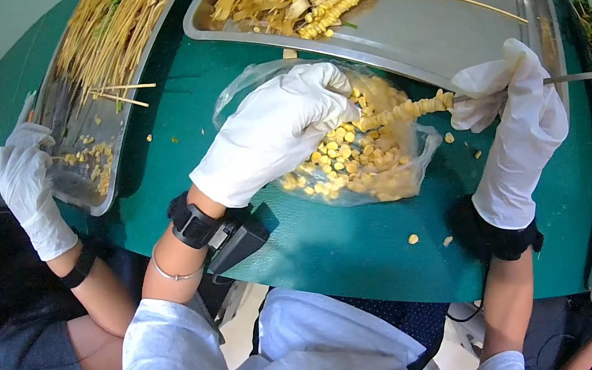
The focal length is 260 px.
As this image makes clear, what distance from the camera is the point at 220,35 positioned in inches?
9.49

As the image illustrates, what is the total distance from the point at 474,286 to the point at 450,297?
0.03 metres

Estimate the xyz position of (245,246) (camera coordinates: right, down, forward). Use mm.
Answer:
(-51, 60, 251)

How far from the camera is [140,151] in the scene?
0.30 m

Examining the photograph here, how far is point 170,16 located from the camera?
304 mm

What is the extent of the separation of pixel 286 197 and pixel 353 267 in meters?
0.10

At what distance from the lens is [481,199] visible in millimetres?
183

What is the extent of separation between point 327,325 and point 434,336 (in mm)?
201

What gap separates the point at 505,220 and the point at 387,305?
251 millimetres

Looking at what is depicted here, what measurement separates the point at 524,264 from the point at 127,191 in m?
0.48

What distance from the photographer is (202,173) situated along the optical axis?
0.21 meters

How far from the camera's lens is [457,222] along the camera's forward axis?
25.2cm

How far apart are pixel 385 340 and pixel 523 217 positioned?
0.905ft

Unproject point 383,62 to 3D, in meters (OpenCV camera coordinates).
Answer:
(0.079, -0.117, 0.219)

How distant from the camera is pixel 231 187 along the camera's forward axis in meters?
0.21

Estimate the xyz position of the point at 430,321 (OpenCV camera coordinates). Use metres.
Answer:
(0.219, 0.226, 0.352)

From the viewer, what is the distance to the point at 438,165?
25.8cm

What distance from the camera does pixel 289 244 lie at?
28.4cm
